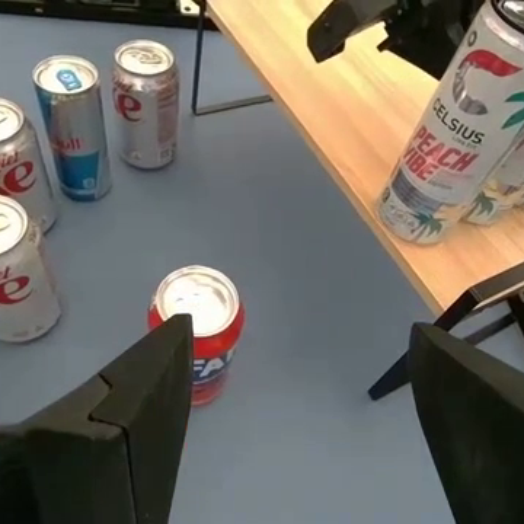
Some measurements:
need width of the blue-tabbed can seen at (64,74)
A gripper closing on the blue-tabbed can seen at (64,74) needs an opening of about 4.9 cm.
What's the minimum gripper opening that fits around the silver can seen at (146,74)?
The silver can seen at (146,74) measures 6.3 cm across.
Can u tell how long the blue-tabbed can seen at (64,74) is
In real life, the blue-tabbed can seen at (64,74) is about 13.8 cm long.
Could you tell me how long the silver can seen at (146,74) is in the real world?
Measured along its longest side, the silver can seen at (146,74) is about 13.0 cm.
